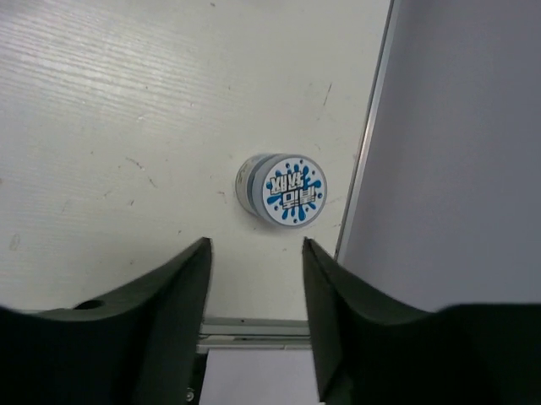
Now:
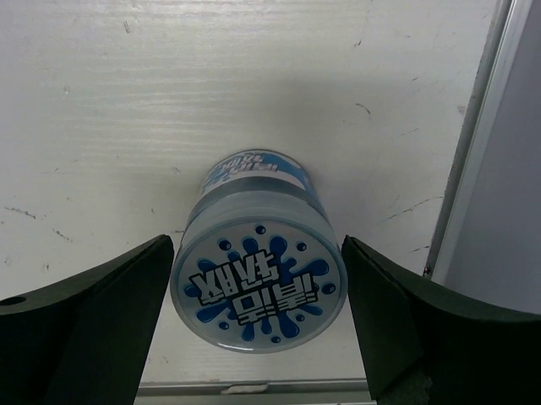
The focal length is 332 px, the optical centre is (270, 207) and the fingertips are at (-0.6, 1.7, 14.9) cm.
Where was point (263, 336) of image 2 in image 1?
[290, 217]
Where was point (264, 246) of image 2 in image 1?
[301, 169]
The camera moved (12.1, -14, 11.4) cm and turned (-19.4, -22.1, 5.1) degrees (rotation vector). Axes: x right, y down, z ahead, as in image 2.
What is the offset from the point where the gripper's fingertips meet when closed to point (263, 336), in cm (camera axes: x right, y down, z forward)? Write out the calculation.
Same point in image 1: (290, 217)
Lens distortion: small
Corrected for the turn = (290, 217) rotated by (19.4, 22.1, -5.1) degrees = (430, 86)
Disparity in y = 86 - 336 = -250 px
Pixels from centre = 86 - 207 = -121 px
Depth = (focal length × move down - pixels from centre × move ahead) / disparity = (332 × (-14) - (-121) × 11.4) / (-250) = (-4648 - (-1379.4)) / (-250) = -3268.6 / (-250) = 13.1 cm
Right of the camera = (x - centre x) × depth / focal length = (263 - 270) × 13.1 / 332 = -0.3 cm
Down from the camera = (y - centre y) × depth / focal length = (336 - 207) × 13.1 / 332 = 5.1 cm
Offset = (right, down, depth) - fingertips = (-0.3, 5.1, 13.1) - (-0.6, 1.7, 14.9) = (0.3, 3.4, -1.8) cm
Between the fingers? maybe
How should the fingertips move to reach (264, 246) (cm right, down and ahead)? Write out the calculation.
Same point in image 1: (301, 169)
Lens distortion: small
Corrected for the turn = (301, 169) rotated by (19.4, 22.1, -5.1) degrees = (445, 20)
Disparity in y = 20 - 246 = -226 px
Pixels from centre = 20 - 207 = -187 px
Depth = (focal length × move down - pixels from centre × move ahead) / disparity = (332 × (-14) - (-187) × 11.4) / (-226) = (-4648 - (-2131.8)) / (-226) = -2516.2 / (-226) = 11.1 cm
Right of the camera = (x - centre x) × depth / focal length = (264 - 270) × 11.1 / 332 = -0.2 cm
Down from the camera = (y - centre y) × depth / focal length = (246 - 207) × 11.1 / 332 = 1.3 cm
Offset = (right, down, depth) - fingertips = (-0.2, 1.3, 11.1) - (-0.6, 1.7, 14.9) = (0.4, -0.4, -3.8) cm
Between the fingers? no
